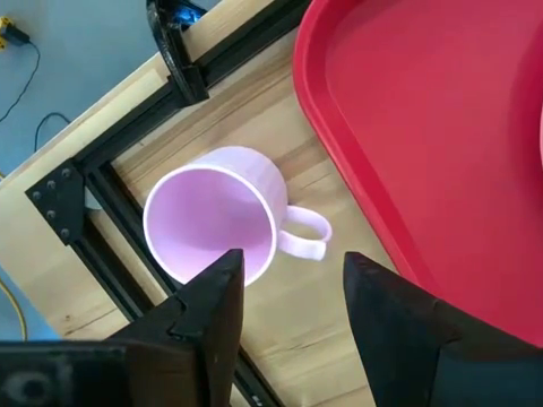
- Range to the spot at pixel (243, 347)? (Unit: millimeters)
= 361
- Range to the spot at pixel (328, 227)? (Unit: millimeters)
= 255
- Range to the spot at pixel (152, 247)? (Unit: millimeters)
= 230
- Range to the spot at pixel (253, 228)? (Unit: millimeters)
= 304
- Range to the spot at pixel (388, 158)? (Unit: millimeters)
= 280
- Range to the spot at pixel (481, 277)? (Unit: millimeters)
= 296
